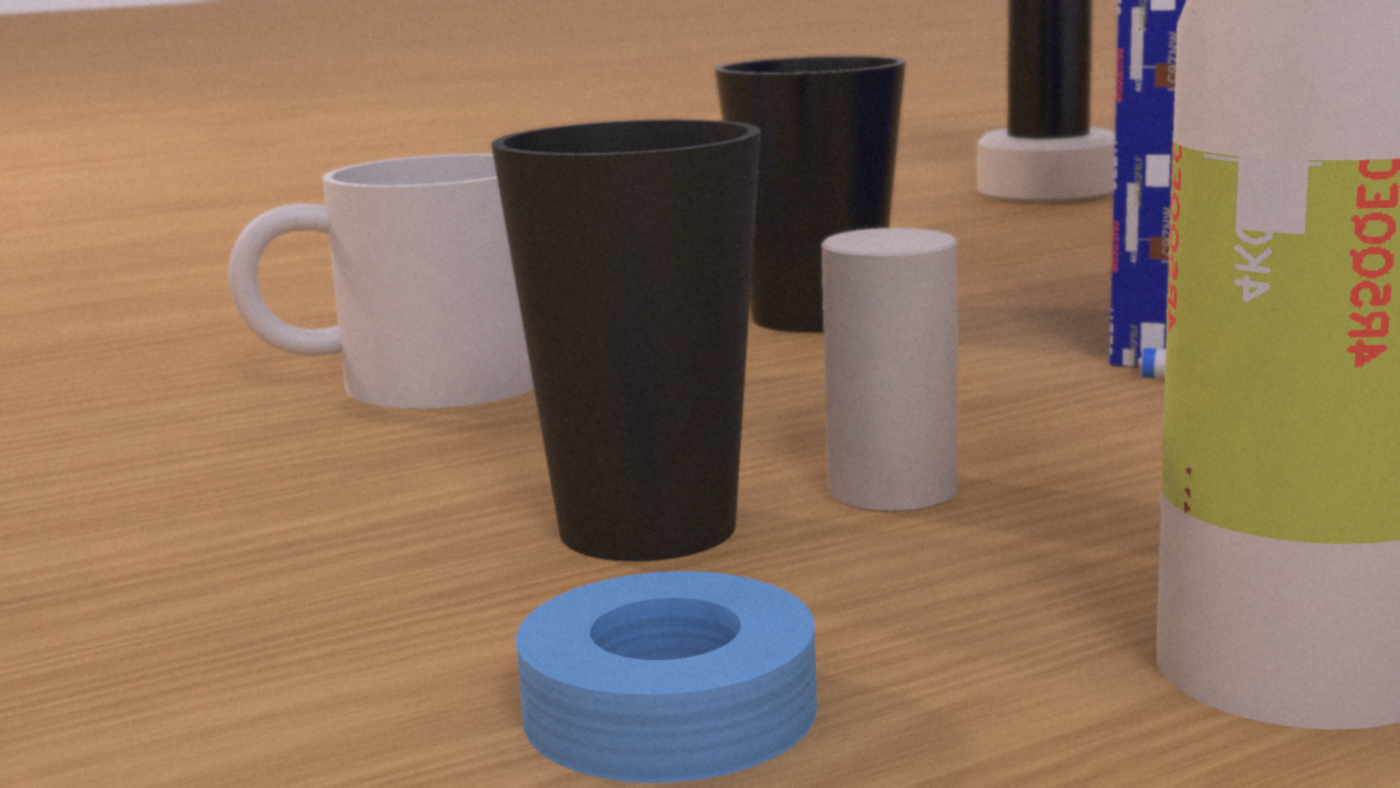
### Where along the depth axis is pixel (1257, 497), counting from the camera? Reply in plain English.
33.0 centimeters from the camera.

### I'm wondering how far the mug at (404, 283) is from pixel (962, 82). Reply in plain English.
roughly 111.7 centimeters

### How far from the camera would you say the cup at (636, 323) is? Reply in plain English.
I'd estimate 41.8 centimeters.

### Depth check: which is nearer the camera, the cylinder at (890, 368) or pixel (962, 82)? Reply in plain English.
The cylinder at (890, 368) is nearer the lens.

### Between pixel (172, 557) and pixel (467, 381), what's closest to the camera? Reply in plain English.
It looks like pixel (172, 557) is nearer.

